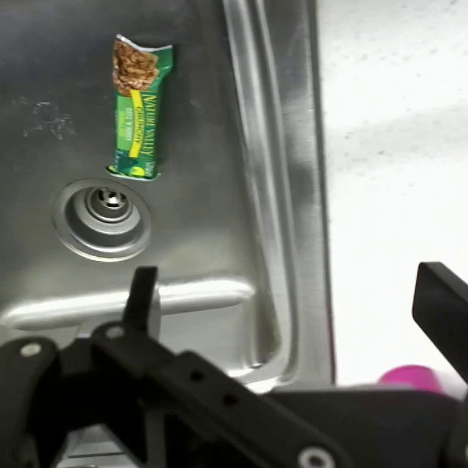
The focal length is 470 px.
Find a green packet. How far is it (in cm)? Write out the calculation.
Location: (142, 64)
Opposite edges: (126, 178), (144, 47)
Span in pixels = sqrt((144 - 126)**2 + (178 - 47)**2) = 132 px
Physical span ~ 12.4 cm
Distance from the camera = focal length * physical span / span in pixels = 470 * 12.4 / 132 = 44.2 cm
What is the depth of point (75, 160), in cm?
48.6
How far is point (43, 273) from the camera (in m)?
0.587
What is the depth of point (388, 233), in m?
0.365
